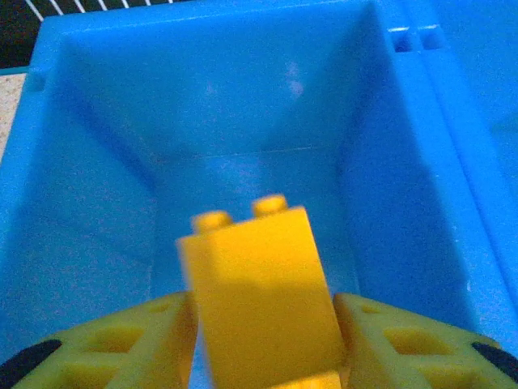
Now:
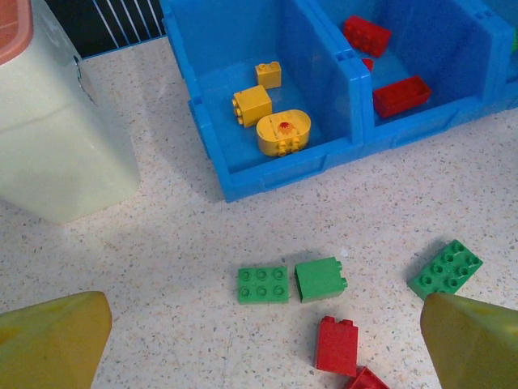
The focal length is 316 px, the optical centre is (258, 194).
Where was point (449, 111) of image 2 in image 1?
out of view
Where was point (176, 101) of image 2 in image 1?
hidden
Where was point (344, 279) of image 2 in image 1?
out of view
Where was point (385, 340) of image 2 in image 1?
out of view
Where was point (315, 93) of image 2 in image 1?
hidden
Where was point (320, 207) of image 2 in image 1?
out of view
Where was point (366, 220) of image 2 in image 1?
out of view
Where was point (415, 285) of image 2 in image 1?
out of view
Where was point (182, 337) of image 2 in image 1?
out of view
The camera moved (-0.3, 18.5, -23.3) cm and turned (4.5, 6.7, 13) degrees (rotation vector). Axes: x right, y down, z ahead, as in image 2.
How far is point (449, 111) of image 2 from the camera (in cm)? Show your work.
Same point in image 1: out of view, so can't triangulate
Estimated depth ≈ 33.2 cm
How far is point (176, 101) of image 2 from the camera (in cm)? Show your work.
Same point in image 1: hidden, so can't triangulate
Estimated depth ≈ 43.8 cm
